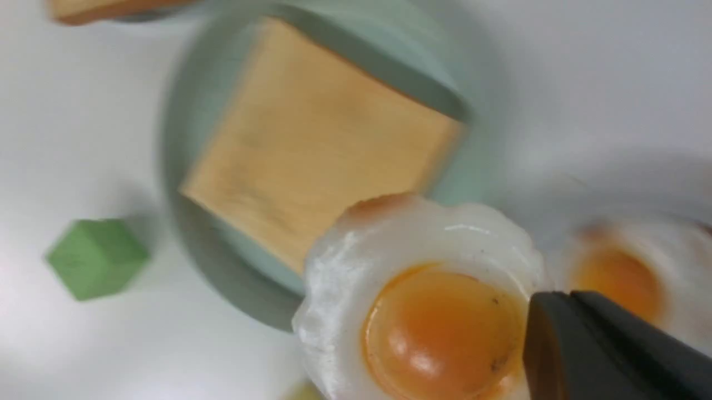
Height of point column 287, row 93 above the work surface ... 2.2 cm
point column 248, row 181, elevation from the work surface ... 1.8 cm
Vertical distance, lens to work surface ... 26.9 cm
